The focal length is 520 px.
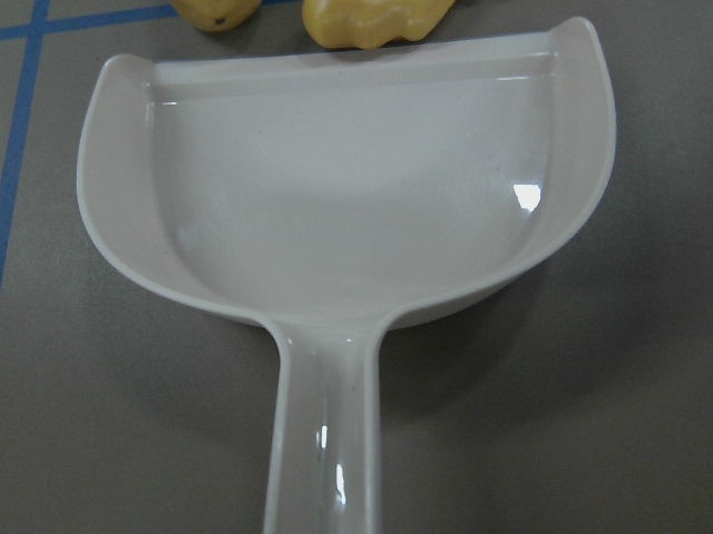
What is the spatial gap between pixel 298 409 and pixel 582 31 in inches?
8.69

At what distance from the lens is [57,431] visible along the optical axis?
0.23 meters

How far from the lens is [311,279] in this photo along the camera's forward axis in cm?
24.1

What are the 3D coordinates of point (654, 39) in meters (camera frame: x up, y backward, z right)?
(0.121, -0.269, 0.155)

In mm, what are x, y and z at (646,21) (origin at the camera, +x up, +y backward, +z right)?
(132, -273, 154)

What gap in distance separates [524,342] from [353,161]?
4.66 inches

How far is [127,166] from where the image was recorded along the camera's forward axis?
0.817 ft

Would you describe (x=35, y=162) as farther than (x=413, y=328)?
Yes

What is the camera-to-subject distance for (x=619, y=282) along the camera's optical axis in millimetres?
229

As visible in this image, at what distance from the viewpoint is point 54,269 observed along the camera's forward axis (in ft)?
0.84

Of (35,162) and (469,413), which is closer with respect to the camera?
(469,413)

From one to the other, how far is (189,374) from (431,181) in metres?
0.14

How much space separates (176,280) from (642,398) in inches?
8.00

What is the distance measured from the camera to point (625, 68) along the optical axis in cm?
26.5

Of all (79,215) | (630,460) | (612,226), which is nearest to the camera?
(630,460)

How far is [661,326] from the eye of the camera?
0.727 feet

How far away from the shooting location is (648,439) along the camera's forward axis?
20.8 centimetres

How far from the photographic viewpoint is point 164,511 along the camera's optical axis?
0.21 metres

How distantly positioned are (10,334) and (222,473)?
125 millimetres

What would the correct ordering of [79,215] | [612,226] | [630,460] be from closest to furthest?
1. [630,460]
2. [612,226]
3. [79,215]

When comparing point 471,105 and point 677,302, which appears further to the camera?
point 471,105

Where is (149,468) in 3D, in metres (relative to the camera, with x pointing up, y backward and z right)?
(-0.085, -0.220, -0.088)

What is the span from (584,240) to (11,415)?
27.2cm
